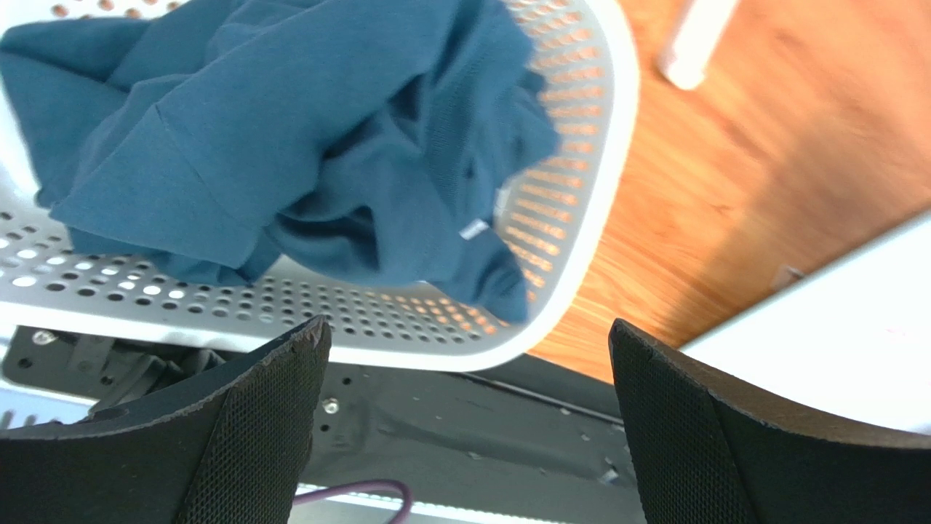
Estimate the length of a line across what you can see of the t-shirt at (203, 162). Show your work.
True size ≈ 28.6 cm
Edge pixels: (15, 162), (538, 162)
Apparent size = 538 - 15 = 523 px
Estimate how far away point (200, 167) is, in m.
0.203
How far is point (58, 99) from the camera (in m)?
0.240
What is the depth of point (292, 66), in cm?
19.6
